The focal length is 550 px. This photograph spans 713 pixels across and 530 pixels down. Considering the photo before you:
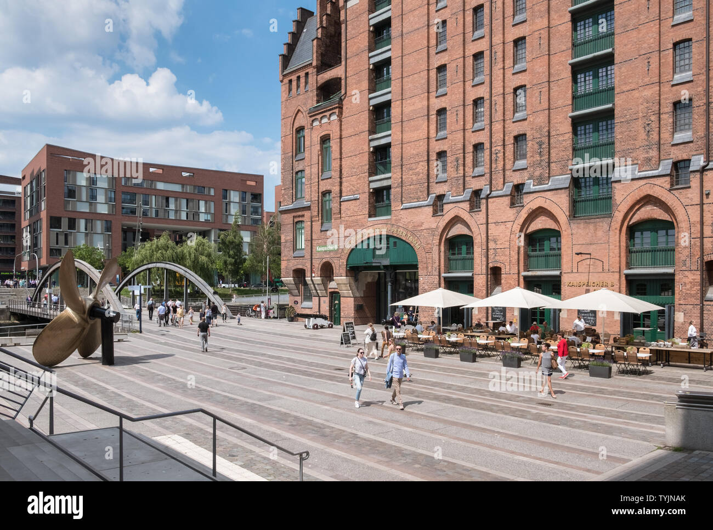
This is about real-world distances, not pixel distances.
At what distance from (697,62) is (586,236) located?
874 cm

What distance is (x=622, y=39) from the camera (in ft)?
86.0

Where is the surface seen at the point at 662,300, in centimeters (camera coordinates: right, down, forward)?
(1375, 160, 2484)

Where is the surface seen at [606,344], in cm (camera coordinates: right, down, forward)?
(1016, 323, 2245)

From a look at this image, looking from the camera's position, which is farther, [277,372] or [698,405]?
[277,372]

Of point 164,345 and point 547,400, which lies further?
point 164,345

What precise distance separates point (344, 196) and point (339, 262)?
15.9ft

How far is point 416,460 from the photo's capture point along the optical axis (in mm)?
9750

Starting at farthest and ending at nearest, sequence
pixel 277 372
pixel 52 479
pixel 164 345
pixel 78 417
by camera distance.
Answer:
pixel 164 345, pixel 277 372, pixel 78 417, pixel 52 479

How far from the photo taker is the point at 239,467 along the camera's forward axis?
368 inches

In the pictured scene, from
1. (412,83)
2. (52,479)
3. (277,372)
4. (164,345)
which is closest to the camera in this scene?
(52,479)

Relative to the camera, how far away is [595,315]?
2680 centimetres

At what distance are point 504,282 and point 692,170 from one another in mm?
10408

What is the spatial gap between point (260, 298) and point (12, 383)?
2412 inches

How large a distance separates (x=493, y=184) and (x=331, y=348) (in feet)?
43.1

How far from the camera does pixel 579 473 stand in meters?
9.00

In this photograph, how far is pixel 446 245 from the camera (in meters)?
34.1

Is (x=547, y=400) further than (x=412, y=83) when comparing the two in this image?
No

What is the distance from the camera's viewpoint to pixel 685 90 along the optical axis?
2419 centimetres

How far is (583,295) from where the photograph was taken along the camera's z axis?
2183cm

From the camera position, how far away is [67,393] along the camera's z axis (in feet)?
26.1

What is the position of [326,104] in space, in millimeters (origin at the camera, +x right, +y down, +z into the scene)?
(-2276, -11974, 41375)

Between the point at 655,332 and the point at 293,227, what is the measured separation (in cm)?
2792
